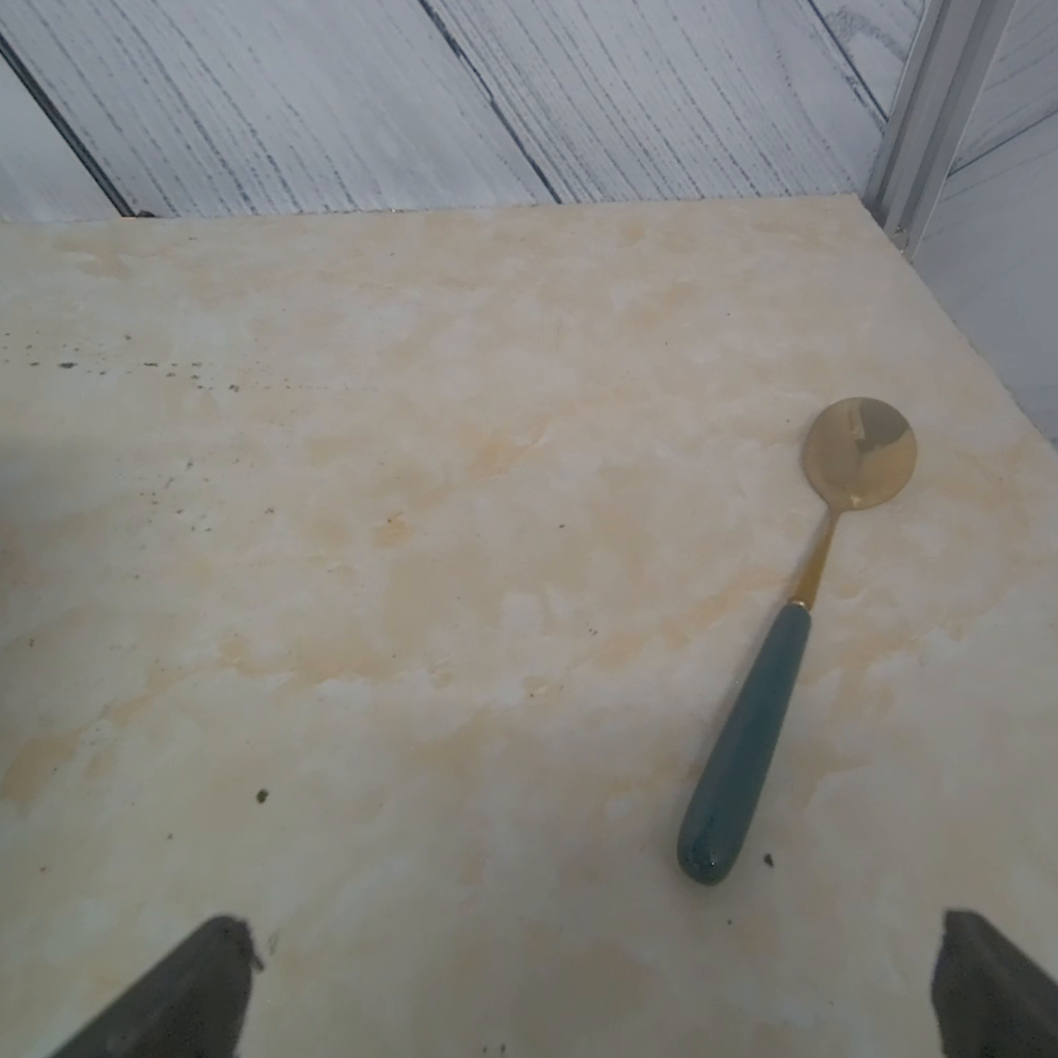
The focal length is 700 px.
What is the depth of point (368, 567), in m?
0.23
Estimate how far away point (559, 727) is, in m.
0.20
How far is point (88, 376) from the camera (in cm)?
27.7
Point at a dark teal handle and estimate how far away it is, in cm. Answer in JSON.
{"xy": [745, 749], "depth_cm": 18.7}
